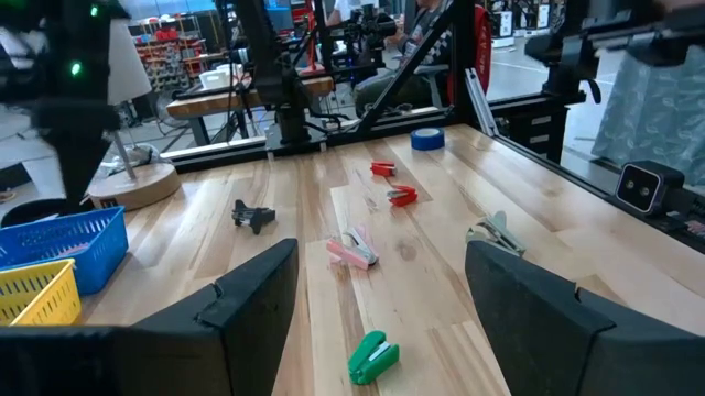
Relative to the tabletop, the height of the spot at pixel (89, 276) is 0.027 m.
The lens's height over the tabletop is 0.239 m.
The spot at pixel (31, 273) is 0.055 m above the tabletop.
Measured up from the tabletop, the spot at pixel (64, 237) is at 0.035 m.
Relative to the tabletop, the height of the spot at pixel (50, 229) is 0.049 m.
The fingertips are 0.170 m off the tabletop.
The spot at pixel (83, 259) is 0.050 m above the tabletop.
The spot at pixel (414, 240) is 0.000 m above the tabletop.
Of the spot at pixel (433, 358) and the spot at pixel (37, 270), the spot at pixel (433, 358) is lower.
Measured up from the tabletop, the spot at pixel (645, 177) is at 0.042 m.
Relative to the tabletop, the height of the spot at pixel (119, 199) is 0.024 m.
